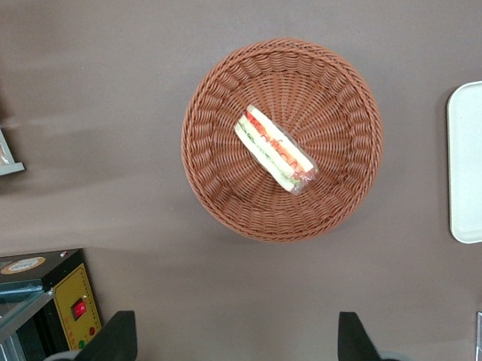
The round reddish-brown wicker basket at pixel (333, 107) is positioned to the gripper's right.
Looking down the gripper's axis, the fingertips are behind the round reddish-brown wicker basket by 39.1 cm.
In the eye-in-hand camera, the up/down gap between the gripper's aim and the round reddish-brown wicker basket is 14.1 cm up.
